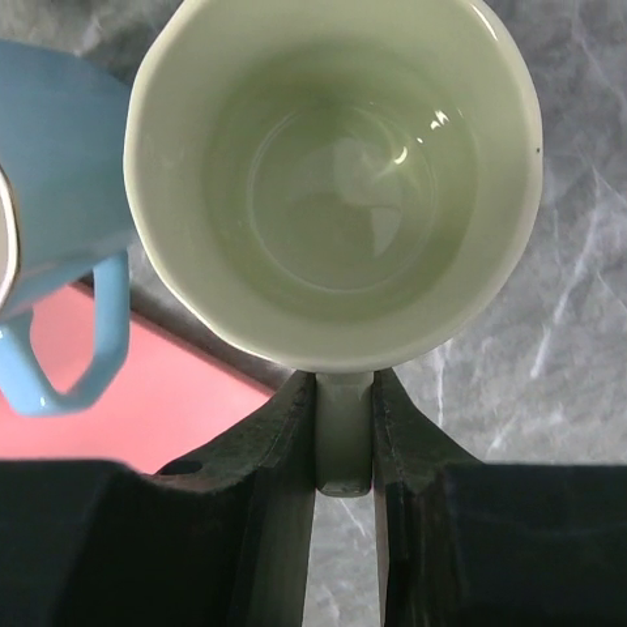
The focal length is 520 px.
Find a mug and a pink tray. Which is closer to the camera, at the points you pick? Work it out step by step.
Mug: pixel (33, 214), depth ≈ 12.3 cm
Pink tray: pixel (173, 397), depth ≈ 26.3 cm
Compare the depths: 12.3 < 26.3
Closer to the camera: mug
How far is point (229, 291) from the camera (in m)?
0.126
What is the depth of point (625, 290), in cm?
22.5
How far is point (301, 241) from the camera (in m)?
0.155
